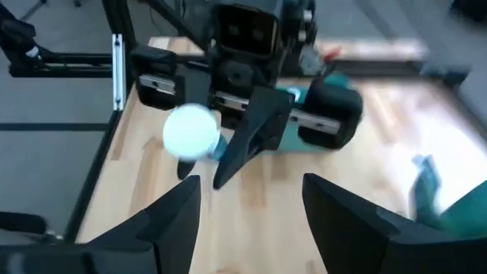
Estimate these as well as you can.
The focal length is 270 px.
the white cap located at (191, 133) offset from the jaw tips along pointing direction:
25 mm.
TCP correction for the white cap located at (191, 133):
30 mm left, 15 mm up.
